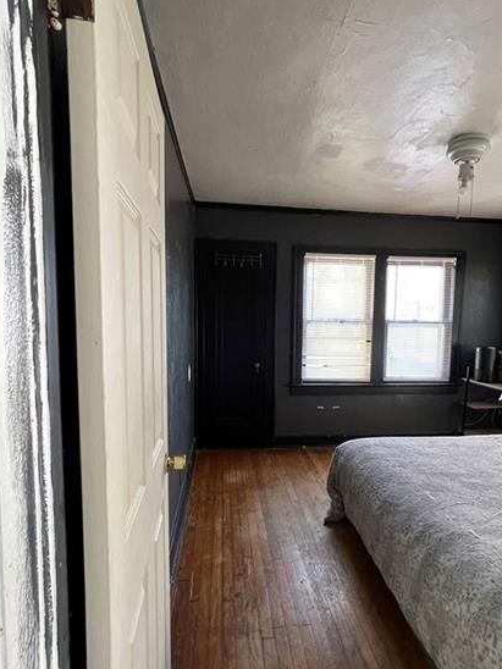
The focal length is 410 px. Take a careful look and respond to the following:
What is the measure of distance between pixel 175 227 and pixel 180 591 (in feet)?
6.91

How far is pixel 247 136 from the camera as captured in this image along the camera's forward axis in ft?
8.46

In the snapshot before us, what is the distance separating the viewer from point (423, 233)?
4.44 metres

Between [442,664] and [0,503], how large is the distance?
1627mm

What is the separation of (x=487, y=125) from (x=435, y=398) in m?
3.04

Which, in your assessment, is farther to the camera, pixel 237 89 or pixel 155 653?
pixel 237 89

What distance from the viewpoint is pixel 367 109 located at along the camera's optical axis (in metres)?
2.16

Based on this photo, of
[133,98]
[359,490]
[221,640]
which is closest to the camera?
[133,98]

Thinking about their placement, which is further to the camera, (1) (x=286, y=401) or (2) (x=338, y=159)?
(1) (x=286, y=401)

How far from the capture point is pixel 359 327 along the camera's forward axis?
4.46 meters

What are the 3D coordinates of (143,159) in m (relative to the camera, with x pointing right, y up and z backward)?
(-0.26, 0.42, -1.04)

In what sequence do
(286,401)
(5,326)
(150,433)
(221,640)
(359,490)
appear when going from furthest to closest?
(286,401) → (359,490) → (221,640) → (150,433) → (5,326)

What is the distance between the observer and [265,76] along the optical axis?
1.91 meters

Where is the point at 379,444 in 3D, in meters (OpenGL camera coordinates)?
(0.84, -0.72, -2.62)

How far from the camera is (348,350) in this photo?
4473 millimetres

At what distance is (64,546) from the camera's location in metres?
0.60

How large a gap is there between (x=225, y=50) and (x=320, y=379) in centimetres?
331

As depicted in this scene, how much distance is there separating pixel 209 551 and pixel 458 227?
13.3 ft

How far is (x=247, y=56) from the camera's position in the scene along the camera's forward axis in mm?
1780

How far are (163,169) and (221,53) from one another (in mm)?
760

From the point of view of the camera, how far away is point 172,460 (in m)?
1.29

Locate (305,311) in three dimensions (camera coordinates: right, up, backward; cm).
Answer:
(60, 24, -442)

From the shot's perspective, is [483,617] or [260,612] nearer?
[483,617]
